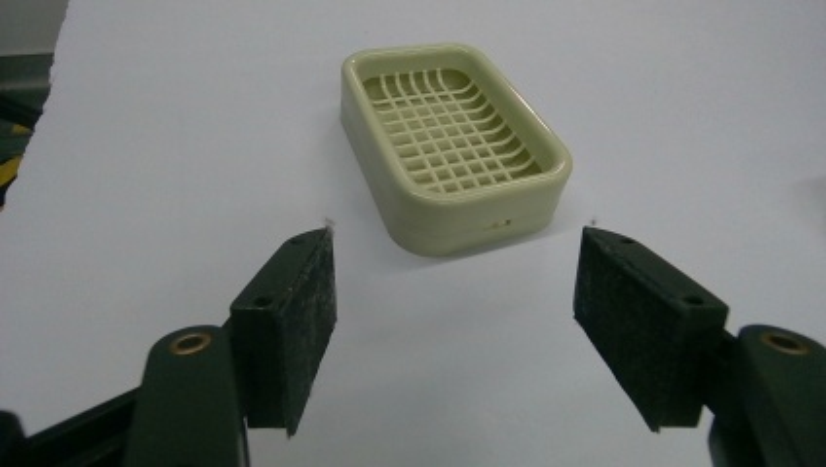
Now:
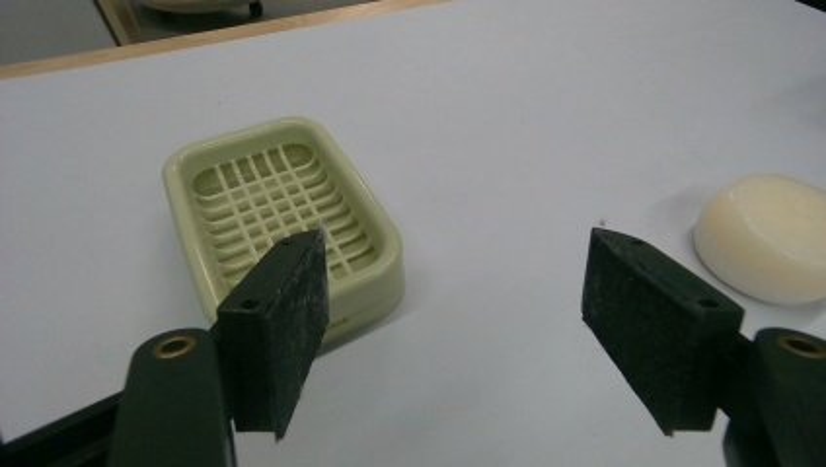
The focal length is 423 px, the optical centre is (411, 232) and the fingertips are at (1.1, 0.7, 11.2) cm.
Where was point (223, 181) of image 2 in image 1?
[386, 91]
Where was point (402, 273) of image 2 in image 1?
[561, 192]
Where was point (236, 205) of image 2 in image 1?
[401, 112]
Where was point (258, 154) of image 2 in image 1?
[418, 73]
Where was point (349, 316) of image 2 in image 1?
[512, 219]
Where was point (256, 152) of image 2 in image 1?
[417, 70]
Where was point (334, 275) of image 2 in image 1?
[494, 184]
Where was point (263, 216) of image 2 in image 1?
[428, 126]
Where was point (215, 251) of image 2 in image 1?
[393, 147]
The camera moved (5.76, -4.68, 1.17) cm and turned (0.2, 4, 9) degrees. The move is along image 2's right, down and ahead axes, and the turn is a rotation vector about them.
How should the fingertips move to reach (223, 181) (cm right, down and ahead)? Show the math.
Match in image 1: (386, 91)
Lens distortion: small
With the camera's turn undone = (386, 91) rotated by (-0.2, -4, -9) degrees = (334, 99)
Shift in x = 334 - 223 = 111 px
Pixels from centre = 334 - 411 = -77 px
Depth = (focal length * move right - pixels from centre * move ahead) / shift = (423 * 5.76 - (-77) * 1.17) / 111 = (2436.48 - (-90.09)) / 111 = 2526.57 / 111 = 22.8 cm
Right of the camera = (x - centre x) * depth / focal length = (223 - 411) * 22.8 / 423 = -10.1 cm
Down from the camera = (y - centre y) * depth / focal length = (181 - 232) * 22.8 / 423 = -2.7 cm
From the fingertips = (right, down, depth) - fingertips = (-10.1, -2.7, 22.8) - (1.1, 0.7, 11.2) = (-11.2, -3.4, 11.6) cm
Would closing now pinch that exact spot? no
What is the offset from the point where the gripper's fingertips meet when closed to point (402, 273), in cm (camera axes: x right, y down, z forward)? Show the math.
Match in image 1: (561, 192)
Lens distortion: small
With the camera's turn undone = (561, 192) rotated by (-0.2, -4, -9) degrees = (521, 174)
Shift in x = 521 - 402 = 119 px
Pixels from centre = 521 - 411 = 110 px
Depth = (focal length * move right - pixels from centre * move ahead) / shift = (423 * 5.76 - 110 * 1.17) / 119 = (2436.48 - 128.7) / 119 = 2307.78 / 119 = 19.4 cm
Right of the camera = (x - centre x) * depth / focal length = (402 - 411) * 19.4 / 423 = -0.4 cm
Down from the camera = (y - centre y) * depth / focal length = (273 - 232) * 19.4 / 423 = 1.9 cm
From the fingertips = (right, down, depth) - fingertips = (-0.4, 1.9, 19.4) - (1.1, 0.7, 11.2) = (-1.5, 1.2, 8.2) cm
Would closing now pinch that exact spot? no
